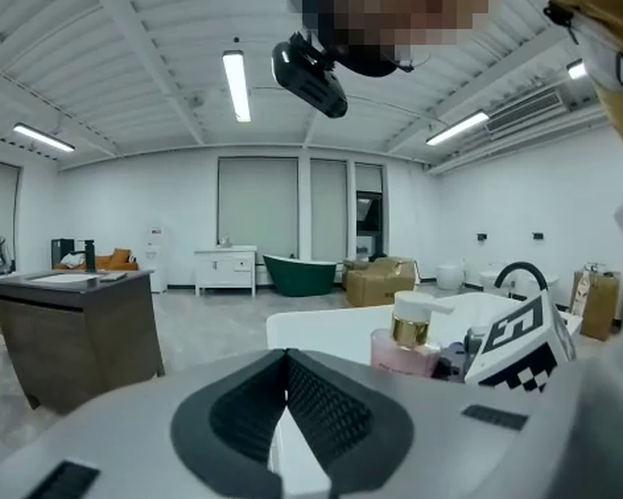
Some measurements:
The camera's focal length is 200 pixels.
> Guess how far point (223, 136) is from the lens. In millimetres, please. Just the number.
2955
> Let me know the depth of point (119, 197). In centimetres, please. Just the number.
261.4
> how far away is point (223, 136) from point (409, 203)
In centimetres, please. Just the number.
380.7
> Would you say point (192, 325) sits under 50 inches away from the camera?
No
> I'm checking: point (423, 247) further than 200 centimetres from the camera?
Yes
